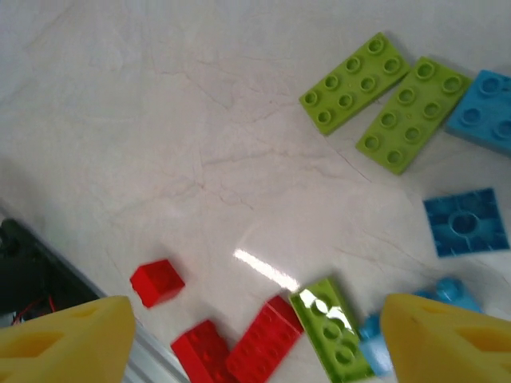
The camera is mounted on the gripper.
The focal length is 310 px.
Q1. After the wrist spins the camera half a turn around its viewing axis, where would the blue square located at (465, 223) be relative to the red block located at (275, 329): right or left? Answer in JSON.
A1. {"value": "left"}

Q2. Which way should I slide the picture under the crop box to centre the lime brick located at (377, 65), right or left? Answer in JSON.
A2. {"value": "left"}

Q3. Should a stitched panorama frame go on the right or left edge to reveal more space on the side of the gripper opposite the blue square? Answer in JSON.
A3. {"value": "left"}

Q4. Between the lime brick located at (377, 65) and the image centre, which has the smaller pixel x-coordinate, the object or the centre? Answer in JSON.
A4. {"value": "the centre"}

